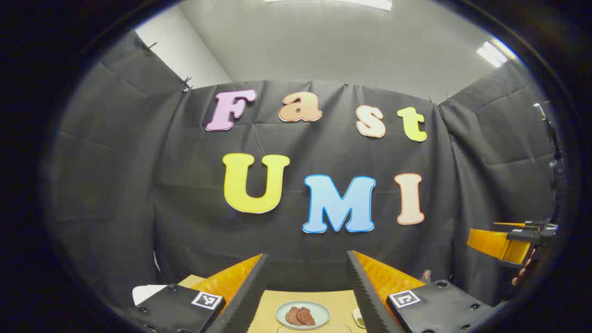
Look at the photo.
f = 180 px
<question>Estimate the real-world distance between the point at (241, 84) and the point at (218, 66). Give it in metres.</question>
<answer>1.537 metres</answer>
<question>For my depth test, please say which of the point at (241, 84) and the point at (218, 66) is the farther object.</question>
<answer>The point at (218, 66)</answer>
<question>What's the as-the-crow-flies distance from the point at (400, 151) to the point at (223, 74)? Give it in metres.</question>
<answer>2.609 metres</answer>
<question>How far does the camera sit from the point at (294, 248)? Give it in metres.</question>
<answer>0.756 metres</answer>
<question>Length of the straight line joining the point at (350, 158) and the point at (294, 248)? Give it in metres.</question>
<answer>0.584 metres</answer>
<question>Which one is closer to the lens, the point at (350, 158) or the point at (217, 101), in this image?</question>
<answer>The point at (350, 158)</answer>
